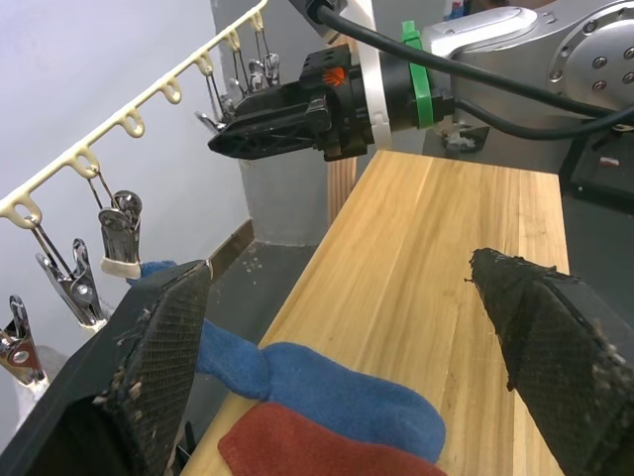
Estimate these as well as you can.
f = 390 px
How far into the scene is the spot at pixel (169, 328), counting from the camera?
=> about 7.4 centimetres
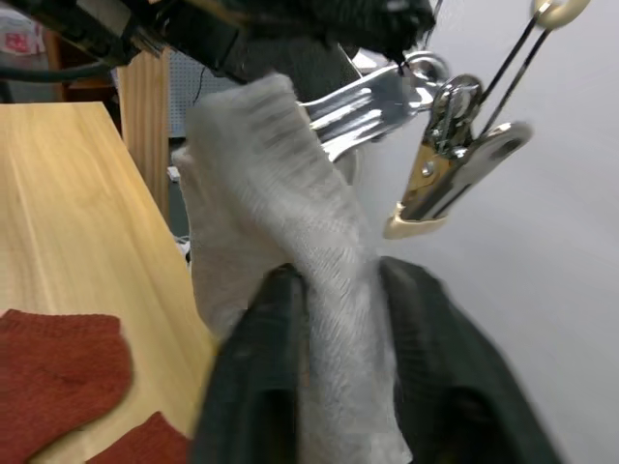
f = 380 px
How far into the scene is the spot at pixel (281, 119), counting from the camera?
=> about 9.6 centimetres
